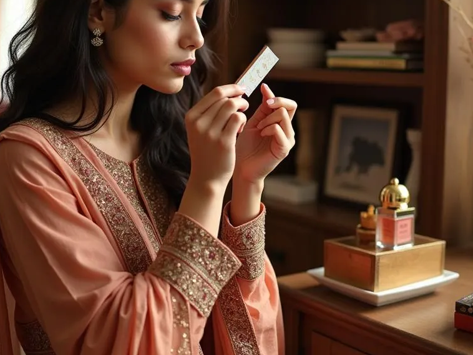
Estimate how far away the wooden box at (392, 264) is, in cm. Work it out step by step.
Endpoints: (323, 265), (444, 262)
Actual size ≈ 23.5 cm
Size in the image = √((444 − 323)² + (265 − 262)²) = 121 px
Focal length ≈ 760 px
Depth = focal length × actual size / size in the image = 760 × 23.5 / 121 = 147.6 cm
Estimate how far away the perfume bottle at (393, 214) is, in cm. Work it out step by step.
Endpoints: (396, 178), (394, 249)
Actual size ≈ 13.8 cm
Size in the image = √((396 − 394)² + (249 − 178)²) = 71 px
Depth = focal length × actual size / size in the image = 760 × 13.8 / 71 = 147.7 cm
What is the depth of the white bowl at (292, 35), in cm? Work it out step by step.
Endpoints: (267, 35), (324, 35)
Actual size ≈ 19.0 cm
Size in the image = 324 − 267 = 57 px
Depth = focal length × actual size / size in the image = 760 × 19.0 / 57 = 253.3 cm
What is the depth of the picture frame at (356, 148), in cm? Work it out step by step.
Endpoints: (366, 107), (354, 202)
Actual size ≈ 31.2 cm
Size in the image = √((366 − 354)² + (202 − 107)²) = 96 px
Depth = focal length × actual size / size in the image = 760 × 31.2 / 96 = 247.0 cm
